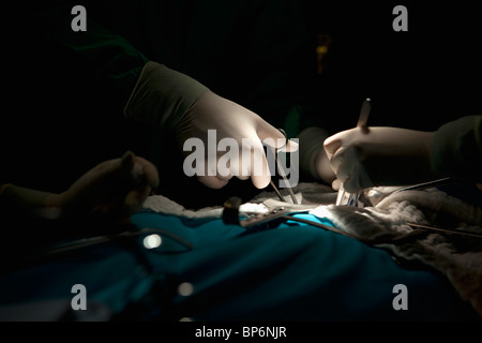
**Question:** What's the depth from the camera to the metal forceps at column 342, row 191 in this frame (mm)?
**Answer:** It's roughly 420mm from the lens.

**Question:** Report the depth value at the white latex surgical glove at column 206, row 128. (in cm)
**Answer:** It's roughly 44.7cm from the lens.

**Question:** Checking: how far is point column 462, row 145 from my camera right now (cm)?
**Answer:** 32.2cm, roughly.

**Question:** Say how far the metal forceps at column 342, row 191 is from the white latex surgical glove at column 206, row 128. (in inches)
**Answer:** About 7.8in apart.

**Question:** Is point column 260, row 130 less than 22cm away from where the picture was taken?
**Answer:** No.

